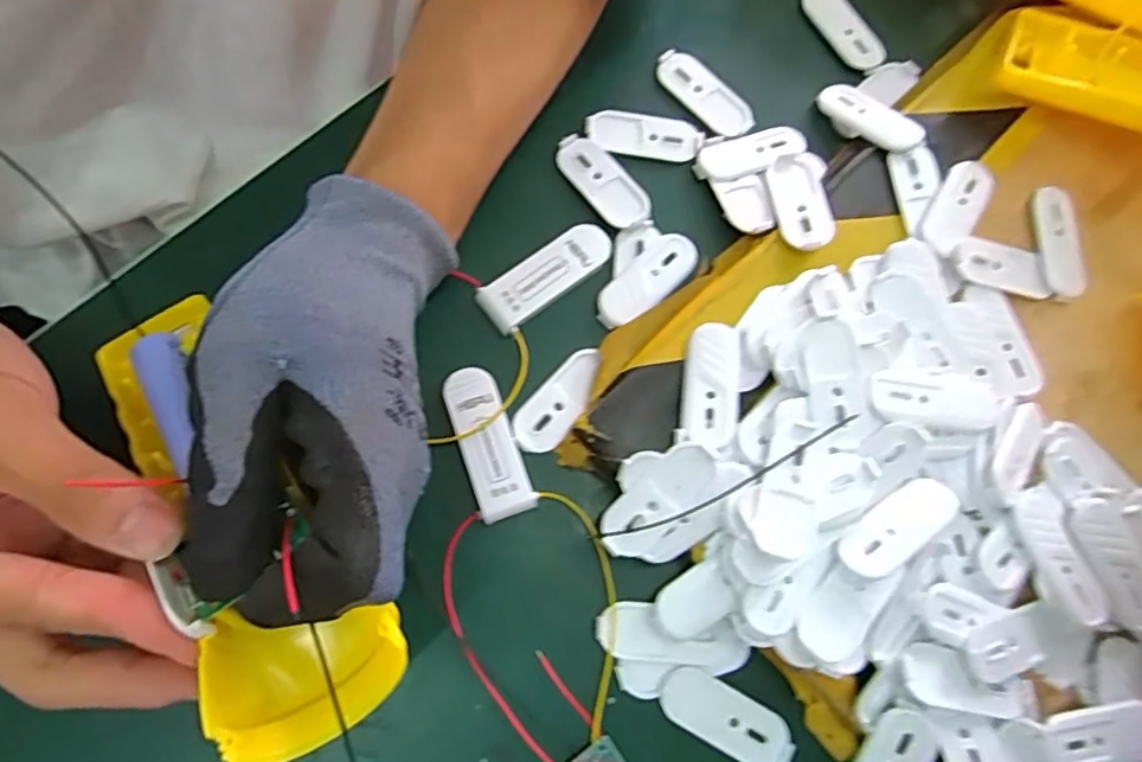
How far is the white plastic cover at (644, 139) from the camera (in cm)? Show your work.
Edges: (584, 126), (702, 144)
True span ≈ 5.2 cm
Span in the image = √((702 - 584)² + (144 - 126)²) = 119 px
Focal length ≈ 710 px
Depth = focal length × true span / span in the image = 710 × 5.2 / 119 = 31.0 cm
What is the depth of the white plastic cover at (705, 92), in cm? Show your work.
Edges: (661, 55), (746, 132)
True span ≈ 5.1 cm
Span in the image = √((746 - 661)² + (132 - 55)²) = 115 px
Depth = focal length × true span / span in the image = 710 × 5.1 / 115 = 31.5 cm
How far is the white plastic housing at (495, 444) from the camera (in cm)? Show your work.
Edges: (457, 369), (512, 516)
True span ≈ 5.9 cm
Span in the image = √((512 - 457)² + (516 - 369)²) = 157 px
Depth = focal length × true span / span in the image = 710 × 5.9 / 157 = 26.7 cm
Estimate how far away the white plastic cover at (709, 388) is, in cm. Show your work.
Edges: (719, 323), (708, 450)
True span ≈ 4.8 cm
Span in the image = √((719 - 708)² + (450 - 323)²) = 127 px
Depth = focal length × true span / span in the image = 710 × 4.8 / 127 = 26.8 cm
